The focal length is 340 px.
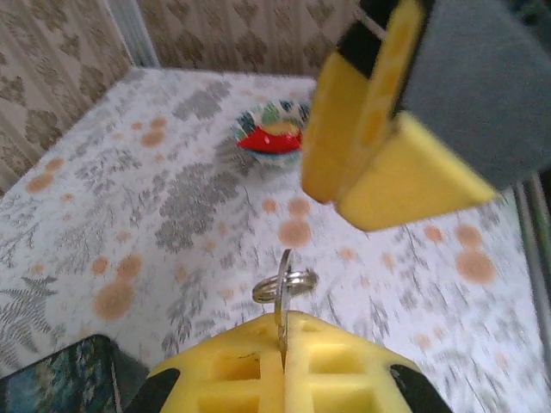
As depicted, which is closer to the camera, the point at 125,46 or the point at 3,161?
the point at 3,161

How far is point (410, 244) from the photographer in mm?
383

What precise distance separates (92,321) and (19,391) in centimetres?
12.2

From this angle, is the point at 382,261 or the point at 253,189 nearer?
the point at 382,261

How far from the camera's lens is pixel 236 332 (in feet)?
0.261

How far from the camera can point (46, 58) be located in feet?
1.811

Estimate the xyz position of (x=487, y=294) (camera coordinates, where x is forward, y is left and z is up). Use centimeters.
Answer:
(33.9, -21.3, -8.9)

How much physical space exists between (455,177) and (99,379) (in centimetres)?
26.0

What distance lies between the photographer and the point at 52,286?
38.1 cm

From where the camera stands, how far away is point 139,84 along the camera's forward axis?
25.72 inches

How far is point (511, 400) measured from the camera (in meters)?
0.280

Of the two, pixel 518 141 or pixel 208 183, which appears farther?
pixel 208 183

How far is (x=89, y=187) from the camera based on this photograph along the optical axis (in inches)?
18.88

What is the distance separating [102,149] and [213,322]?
14.03 inches

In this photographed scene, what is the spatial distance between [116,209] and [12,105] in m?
0.260

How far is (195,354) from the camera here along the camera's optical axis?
0.228 ft

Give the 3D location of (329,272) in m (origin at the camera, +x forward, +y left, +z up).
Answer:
(0.368, -0.056, -0.072)
